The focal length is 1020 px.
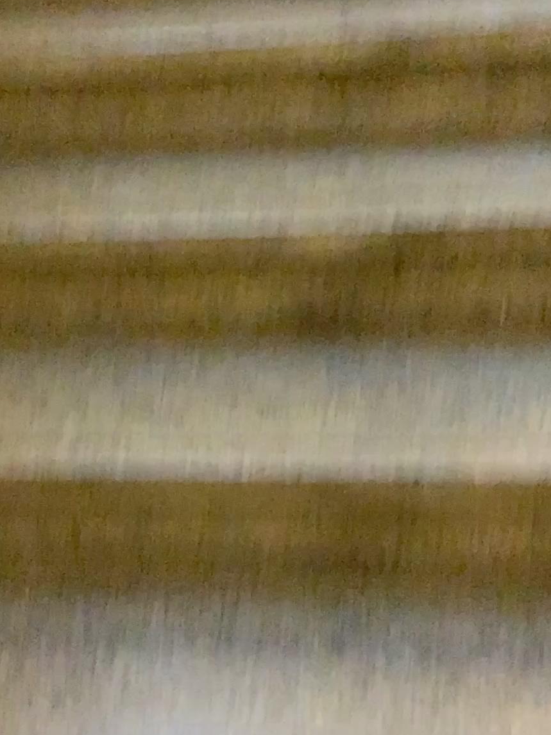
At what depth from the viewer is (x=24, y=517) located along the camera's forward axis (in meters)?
1.23

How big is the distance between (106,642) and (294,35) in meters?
0.96

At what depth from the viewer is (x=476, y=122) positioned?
1.50 metres

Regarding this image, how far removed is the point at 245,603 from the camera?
1.19 meters

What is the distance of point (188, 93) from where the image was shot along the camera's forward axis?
155 centimetres

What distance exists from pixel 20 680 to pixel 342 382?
1.74 ft

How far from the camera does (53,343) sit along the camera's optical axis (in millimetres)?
1442

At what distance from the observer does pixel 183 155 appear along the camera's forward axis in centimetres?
158

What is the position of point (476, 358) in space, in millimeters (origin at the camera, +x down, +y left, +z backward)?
(-12, -262, -1336)

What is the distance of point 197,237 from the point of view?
1.34 m

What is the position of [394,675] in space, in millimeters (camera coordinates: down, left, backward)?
(326, -126, -1073)

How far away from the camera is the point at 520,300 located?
1.32 m

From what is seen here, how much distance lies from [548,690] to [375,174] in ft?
2.45

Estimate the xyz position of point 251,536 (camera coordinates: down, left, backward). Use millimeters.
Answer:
(201, 29, -1208)

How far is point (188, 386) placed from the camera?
1.32 meters
